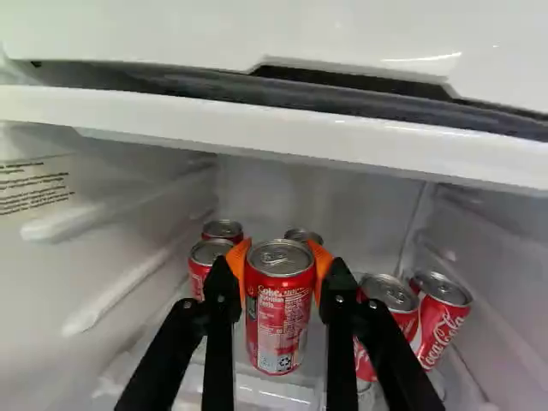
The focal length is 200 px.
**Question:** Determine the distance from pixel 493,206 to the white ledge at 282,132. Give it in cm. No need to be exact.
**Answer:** The white ledge at 282,132 lies at a distance from pixel 493,206 of about 30 cm.

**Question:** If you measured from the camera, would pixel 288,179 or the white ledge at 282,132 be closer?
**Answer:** From the camera's viewpoint, the closer of pixel 288,179 and the white ledge at 282,132 is the white ledge at 282,132.

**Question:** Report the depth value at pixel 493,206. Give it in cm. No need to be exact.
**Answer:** The range from the camera to pixel 493,206 is 24 cm.

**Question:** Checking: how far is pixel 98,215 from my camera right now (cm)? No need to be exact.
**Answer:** Seen from the camera, pixel 98,215 lies at a depth of 16 cm.

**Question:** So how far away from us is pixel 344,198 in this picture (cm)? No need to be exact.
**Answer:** Along the camera's viewing axis, pixel 344,198 is 37 cm out.

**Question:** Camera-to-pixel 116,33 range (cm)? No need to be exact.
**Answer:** The camera sees pixel 116,33 at a depth of 8 cm.

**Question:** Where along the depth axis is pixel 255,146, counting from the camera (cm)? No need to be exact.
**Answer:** The camera's distance to pixel 255,146 comes out to 8 cm.

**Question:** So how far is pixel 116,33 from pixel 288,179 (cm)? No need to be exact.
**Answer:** The real-world distance between pixel 116,33 and pixel 288,179 is approximately 30 cm.

